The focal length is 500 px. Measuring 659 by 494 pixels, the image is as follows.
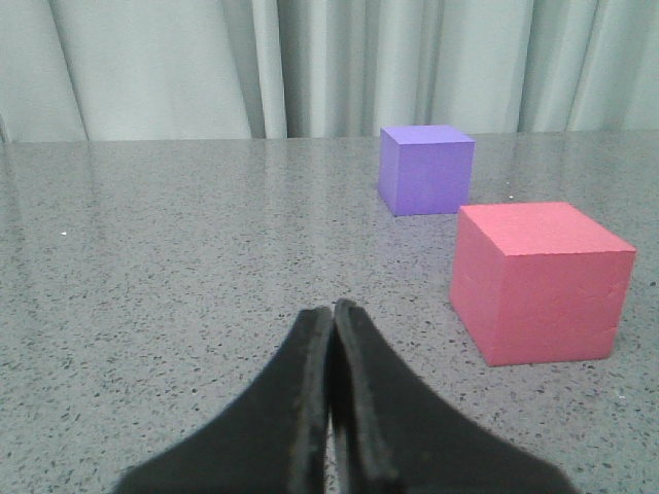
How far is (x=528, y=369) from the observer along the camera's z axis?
0.236 metres

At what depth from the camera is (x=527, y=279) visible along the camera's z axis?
0.222 metres

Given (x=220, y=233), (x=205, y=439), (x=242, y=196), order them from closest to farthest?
(x=205, y=439), (x=220, y=233), (x=242, y=196)

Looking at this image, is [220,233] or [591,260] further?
[220,233]

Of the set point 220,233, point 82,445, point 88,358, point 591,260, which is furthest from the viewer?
point 220,233

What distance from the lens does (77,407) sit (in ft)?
0.702

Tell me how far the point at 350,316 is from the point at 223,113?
551 millimetres

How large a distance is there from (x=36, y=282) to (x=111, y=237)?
6.7 centimetres

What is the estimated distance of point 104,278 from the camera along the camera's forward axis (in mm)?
313

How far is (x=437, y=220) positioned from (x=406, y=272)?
0.297 feet

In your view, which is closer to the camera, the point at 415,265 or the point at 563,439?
the point at 563,439

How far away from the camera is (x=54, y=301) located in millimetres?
290

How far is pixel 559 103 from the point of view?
0.672 meters

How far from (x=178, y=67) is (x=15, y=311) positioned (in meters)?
0.390

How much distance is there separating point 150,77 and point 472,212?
46.9 cm

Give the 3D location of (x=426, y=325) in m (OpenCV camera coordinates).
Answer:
(0.051, 0.054, 0.268)

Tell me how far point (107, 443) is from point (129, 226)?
21.6 centimetres

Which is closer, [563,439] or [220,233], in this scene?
[563,439]

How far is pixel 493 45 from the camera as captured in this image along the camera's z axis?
2.077ft

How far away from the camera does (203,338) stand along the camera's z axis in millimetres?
257

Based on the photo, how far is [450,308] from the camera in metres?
0.284

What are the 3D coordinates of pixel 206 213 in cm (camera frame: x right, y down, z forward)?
(-10.0, -0.9, 41.0)

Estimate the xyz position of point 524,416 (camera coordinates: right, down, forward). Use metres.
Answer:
(0.080, 0.079, 0.210)
